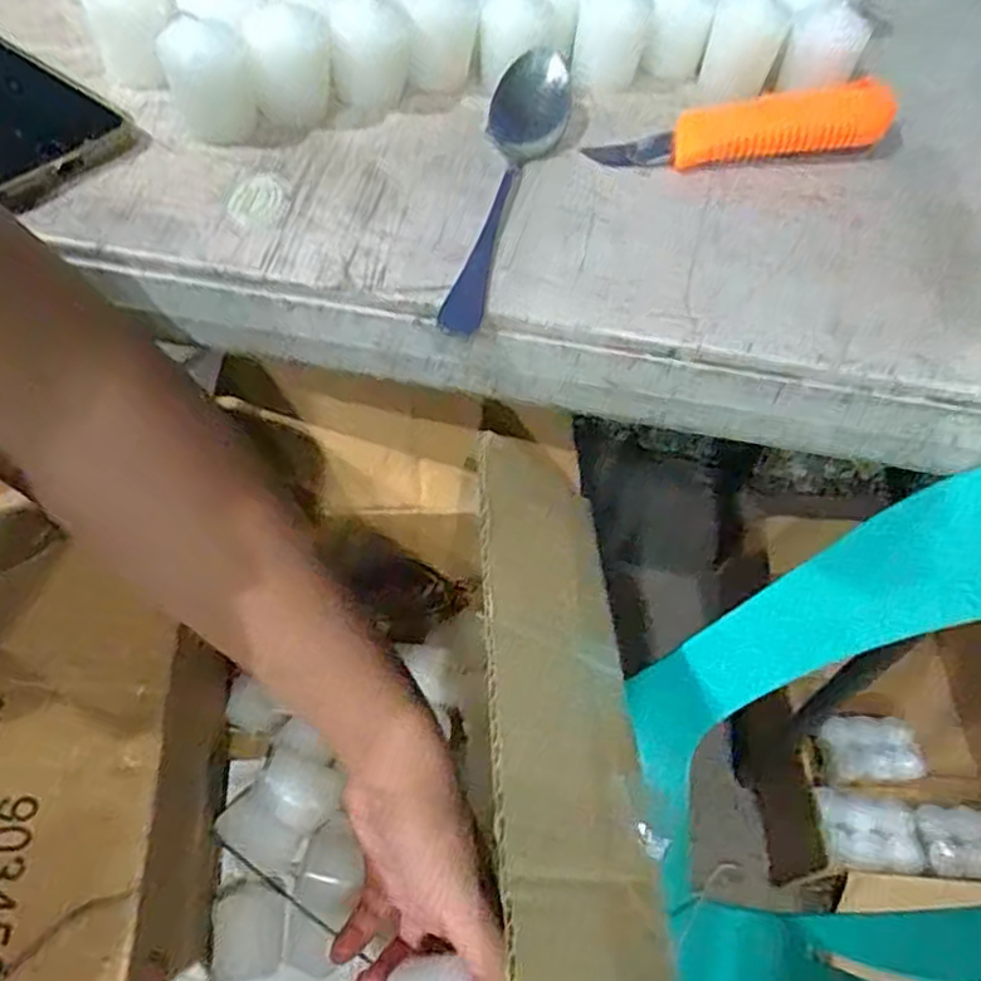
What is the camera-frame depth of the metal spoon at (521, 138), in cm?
34.7
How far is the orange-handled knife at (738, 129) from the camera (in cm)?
38.6
